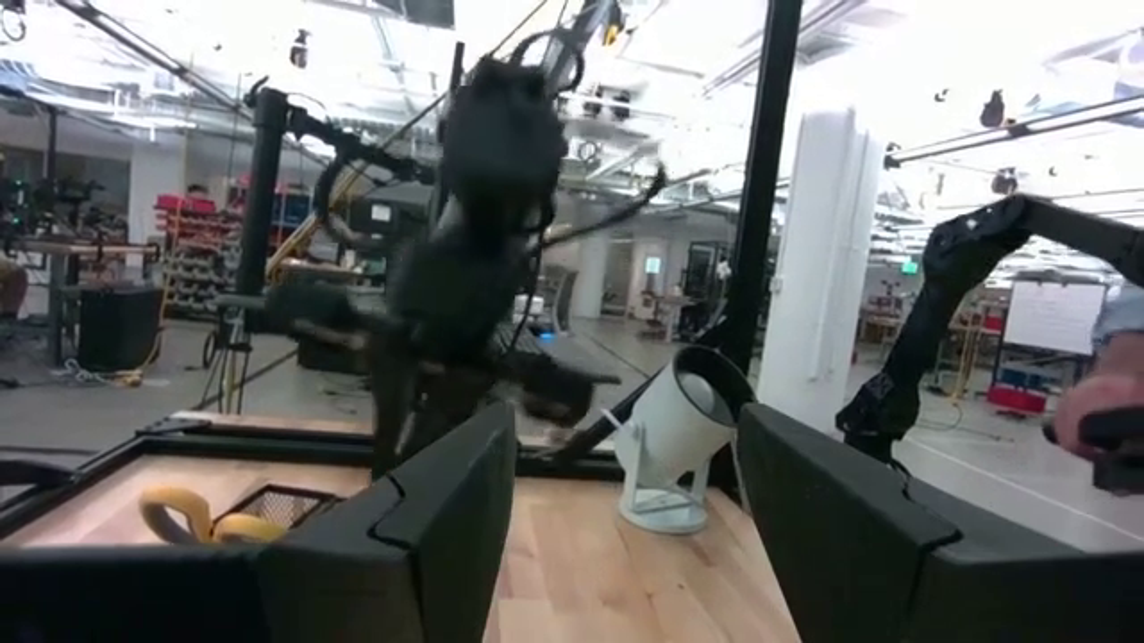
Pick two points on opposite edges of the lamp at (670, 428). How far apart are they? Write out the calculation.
True size ≈ 21.8 cm
Opposite edges: (633, 522), (702, 348)
Apparent size = √((702 - 633)² + (522 - 348)²) = 187 px
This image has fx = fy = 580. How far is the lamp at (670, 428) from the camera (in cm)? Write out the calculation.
Depth = focal length × true size / apparent size = 580 × 21.8 / 187 = 67.6 cm
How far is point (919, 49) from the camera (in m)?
3.62
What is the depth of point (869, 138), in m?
3.76
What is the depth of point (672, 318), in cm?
520.4
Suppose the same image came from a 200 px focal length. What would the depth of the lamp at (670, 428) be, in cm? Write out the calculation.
Depth = focal length × true size / apparent size = 200 × 21.8 / 187 = 23.3 cm
